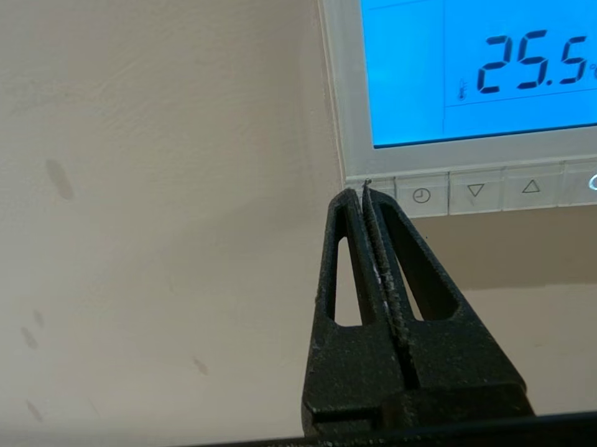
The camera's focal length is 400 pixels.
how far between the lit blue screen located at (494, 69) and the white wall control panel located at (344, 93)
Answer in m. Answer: I'd say 0.038 m.
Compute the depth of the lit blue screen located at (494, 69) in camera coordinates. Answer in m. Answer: Approximately 0.098 m.
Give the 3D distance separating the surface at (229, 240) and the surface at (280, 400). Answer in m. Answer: 0.092 m
